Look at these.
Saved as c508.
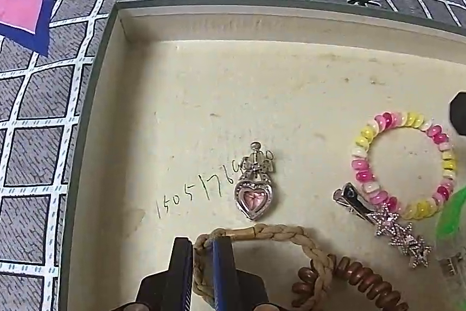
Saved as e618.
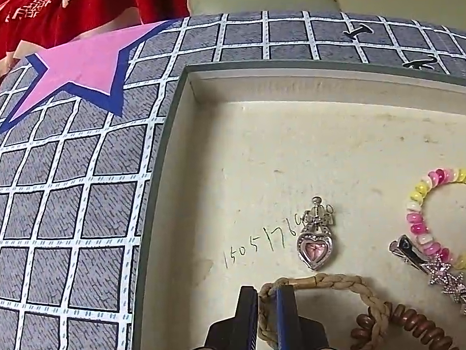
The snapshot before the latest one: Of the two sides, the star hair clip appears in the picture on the right.
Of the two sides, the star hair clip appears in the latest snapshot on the right.
